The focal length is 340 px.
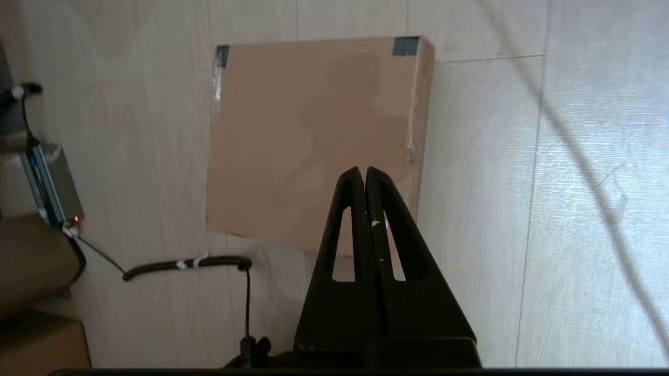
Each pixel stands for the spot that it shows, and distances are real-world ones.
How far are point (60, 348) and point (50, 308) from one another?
0.200 meters

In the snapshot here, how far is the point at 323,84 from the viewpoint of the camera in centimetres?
48.9

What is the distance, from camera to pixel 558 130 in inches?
19.90

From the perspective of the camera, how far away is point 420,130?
514 mm

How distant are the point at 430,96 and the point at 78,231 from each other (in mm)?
1068

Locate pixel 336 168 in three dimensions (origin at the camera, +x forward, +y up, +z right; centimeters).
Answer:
(50.1, 3.0, 0.0)

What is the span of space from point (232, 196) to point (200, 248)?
32.2cm

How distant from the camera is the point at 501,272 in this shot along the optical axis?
572 mm

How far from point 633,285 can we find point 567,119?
26.8 centimetres

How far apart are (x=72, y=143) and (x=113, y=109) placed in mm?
216

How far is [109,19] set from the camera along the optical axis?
80.6 centimetres

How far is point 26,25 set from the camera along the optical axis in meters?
0.932

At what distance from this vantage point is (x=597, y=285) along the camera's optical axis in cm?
52.0

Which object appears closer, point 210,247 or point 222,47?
point 222,47

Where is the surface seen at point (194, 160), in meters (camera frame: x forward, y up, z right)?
(0.784, 0.068, -0.331)

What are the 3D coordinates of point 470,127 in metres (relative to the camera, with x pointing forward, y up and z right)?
(0.553, 0.102, 0.219)

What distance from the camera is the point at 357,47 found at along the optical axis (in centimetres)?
46.4

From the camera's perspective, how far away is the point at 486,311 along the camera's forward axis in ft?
1.938

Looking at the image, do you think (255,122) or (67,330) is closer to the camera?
(255,122)

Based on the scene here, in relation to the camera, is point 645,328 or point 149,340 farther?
point 149,340

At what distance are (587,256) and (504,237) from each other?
0.390 feet
